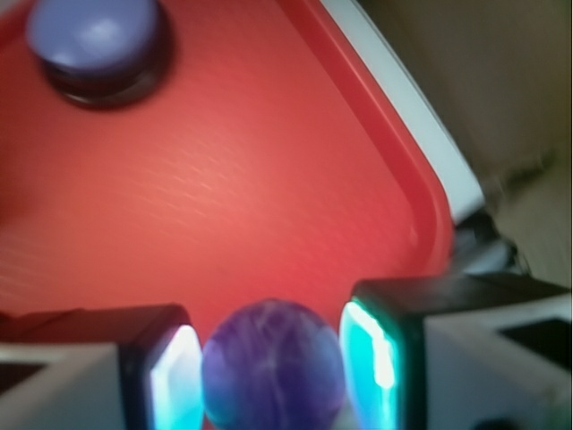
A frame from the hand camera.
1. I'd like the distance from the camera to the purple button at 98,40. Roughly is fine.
Around 0.16 meters.
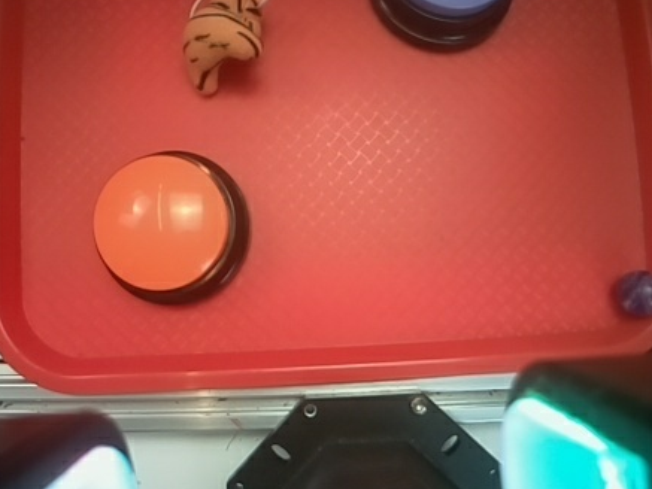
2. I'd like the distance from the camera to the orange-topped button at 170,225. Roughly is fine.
Around 0.26 meters.
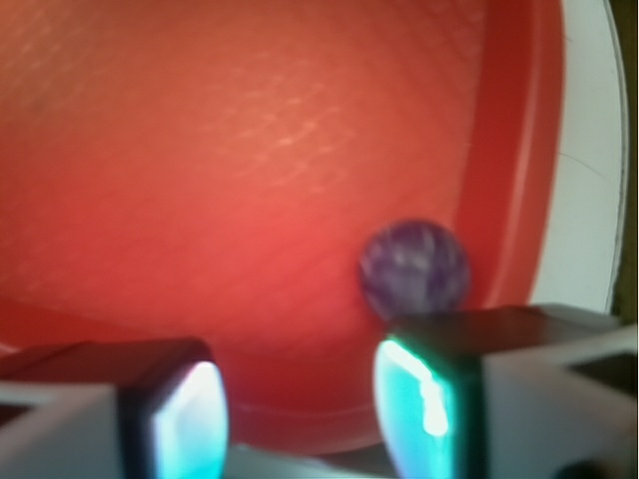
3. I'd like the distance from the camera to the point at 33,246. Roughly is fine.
Around 0.10 meters.
